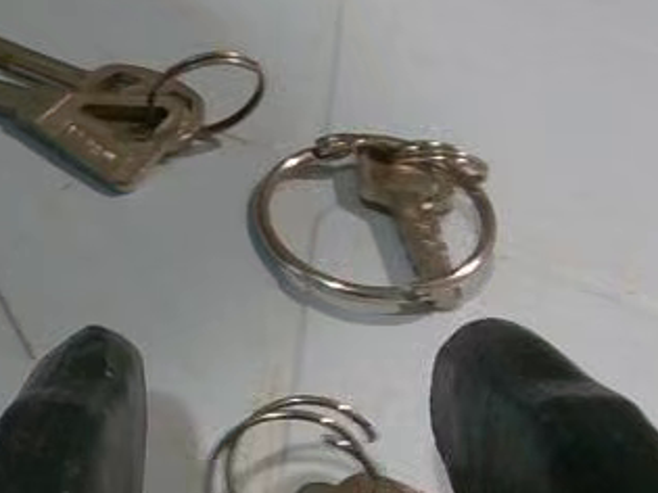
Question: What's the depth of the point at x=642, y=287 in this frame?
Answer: 6.5 inches

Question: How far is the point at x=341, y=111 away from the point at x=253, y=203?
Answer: 1.4 inches

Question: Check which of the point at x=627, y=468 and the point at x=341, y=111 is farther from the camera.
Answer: the point at x=341, y=111

